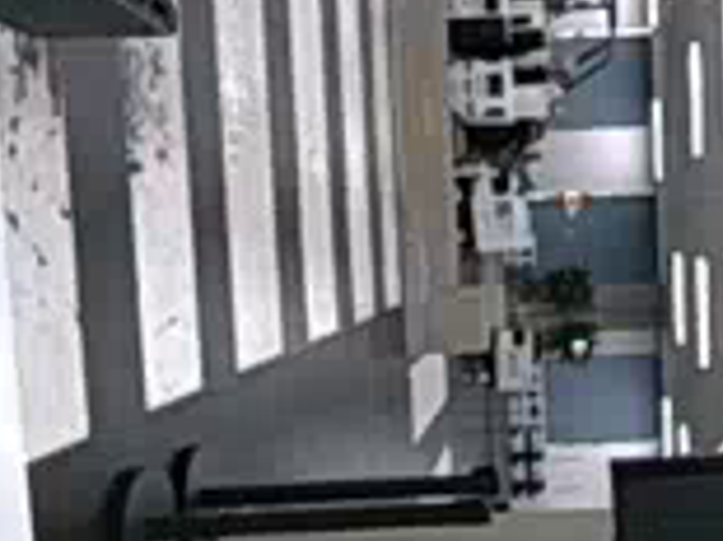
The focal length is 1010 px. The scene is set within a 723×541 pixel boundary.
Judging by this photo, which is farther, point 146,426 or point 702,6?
point 702,6

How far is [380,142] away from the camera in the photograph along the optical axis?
6307mm

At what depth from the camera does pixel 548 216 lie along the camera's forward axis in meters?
10.876

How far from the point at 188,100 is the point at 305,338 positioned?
56.91 inches

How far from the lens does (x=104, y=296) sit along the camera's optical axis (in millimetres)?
2583

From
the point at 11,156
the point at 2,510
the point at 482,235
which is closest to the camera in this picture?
the point at 2,510

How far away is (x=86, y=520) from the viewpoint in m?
2.410

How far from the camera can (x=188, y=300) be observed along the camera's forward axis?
3092 millimetres

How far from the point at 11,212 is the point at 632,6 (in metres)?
9.470

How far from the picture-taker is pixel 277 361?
154.79 inches

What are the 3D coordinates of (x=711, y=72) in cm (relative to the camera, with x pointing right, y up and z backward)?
(308.3, 176.1, -860.3)

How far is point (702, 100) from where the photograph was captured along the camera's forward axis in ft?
28.377

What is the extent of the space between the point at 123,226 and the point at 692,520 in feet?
5.391

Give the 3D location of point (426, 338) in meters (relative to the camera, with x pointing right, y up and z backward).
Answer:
(0.491, -0.489, -7.284)

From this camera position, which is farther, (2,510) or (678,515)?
(678,515)

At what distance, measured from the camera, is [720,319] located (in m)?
8.477

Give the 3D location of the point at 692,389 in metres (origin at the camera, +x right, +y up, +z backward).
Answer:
(3.118, -1.119, -9.118)

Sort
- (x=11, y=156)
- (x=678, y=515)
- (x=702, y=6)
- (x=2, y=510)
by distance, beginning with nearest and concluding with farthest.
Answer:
1. (x=2, y=510)
2. (x=678, y=515)
3. (x=11, y=156)
4. (x=702, y=6)

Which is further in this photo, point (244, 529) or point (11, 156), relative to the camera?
point (244, 529)

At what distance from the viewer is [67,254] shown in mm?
2406

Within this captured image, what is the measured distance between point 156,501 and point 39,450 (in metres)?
0.561

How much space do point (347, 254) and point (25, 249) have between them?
10.086 feet

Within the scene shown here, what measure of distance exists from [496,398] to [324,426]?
634.9 centimetres
